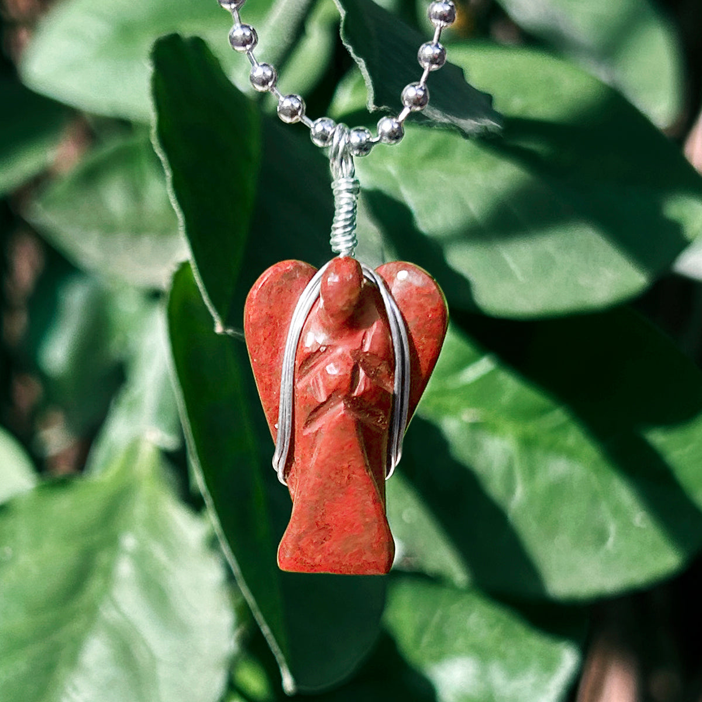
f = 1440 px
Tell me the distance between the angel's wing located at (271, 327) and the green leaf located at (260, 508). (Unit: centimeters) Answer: 2.2 cm
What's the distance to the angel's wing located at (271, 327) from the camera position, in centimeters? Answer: 12.1 cm
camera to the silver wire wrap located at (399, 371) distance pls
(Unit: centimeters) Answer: 12.1 cm
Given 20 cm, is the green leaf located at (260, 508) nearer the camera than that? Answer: yep
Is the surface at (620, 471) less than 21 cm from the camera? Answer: yep
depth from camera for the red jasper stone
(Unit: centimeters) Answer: 12.1 cm
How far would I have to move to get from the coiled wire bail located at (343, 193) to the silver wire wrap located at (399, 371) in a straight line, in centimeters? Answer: 1.6 cm
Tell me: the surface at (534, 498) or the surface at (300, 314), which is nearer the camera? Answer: the surface at (300, 314)
